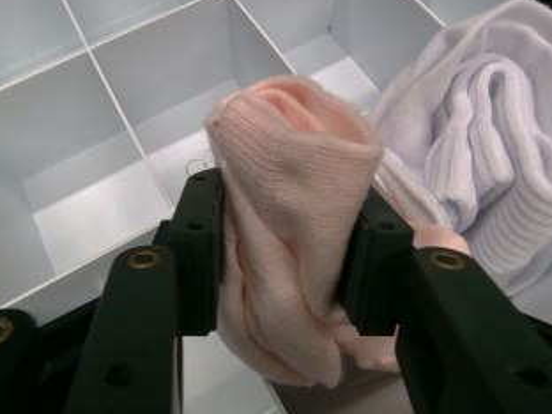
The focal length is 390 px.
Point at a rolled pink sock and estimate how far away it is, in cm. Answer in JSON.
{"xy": [289, 149], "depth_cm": 7.9}
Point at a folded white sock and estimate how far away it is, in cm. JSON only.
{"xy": [510, 140], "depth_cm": 11.0}
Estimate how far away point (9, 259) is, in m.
0.140
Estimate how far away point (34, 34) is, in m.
0.204
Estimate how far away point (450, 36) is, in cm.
11.5
